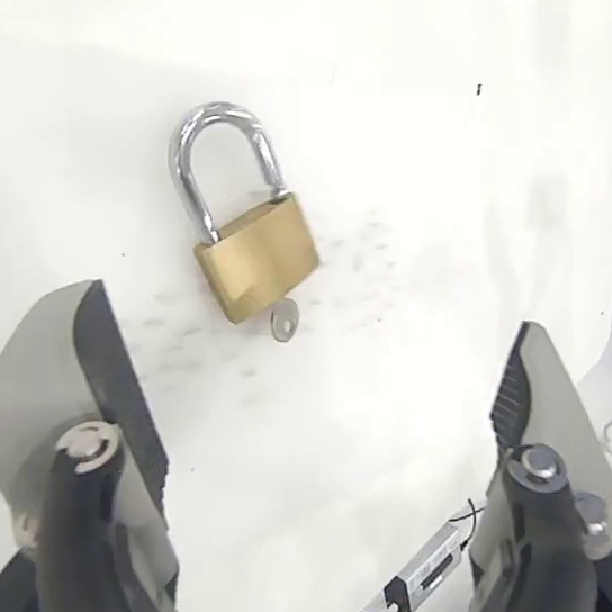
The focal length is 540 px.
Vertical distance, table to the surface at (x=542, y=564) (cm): 15.3
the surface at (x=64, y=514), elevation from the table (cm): 10.4
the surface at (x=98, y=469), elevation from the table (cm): 10.0
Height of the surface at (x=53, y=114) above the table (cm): 0.0
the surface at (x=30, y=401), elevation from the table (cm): 8.1
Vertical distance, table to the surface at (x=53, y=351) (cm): 7.7
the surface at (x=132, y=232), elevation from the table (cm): 0.0
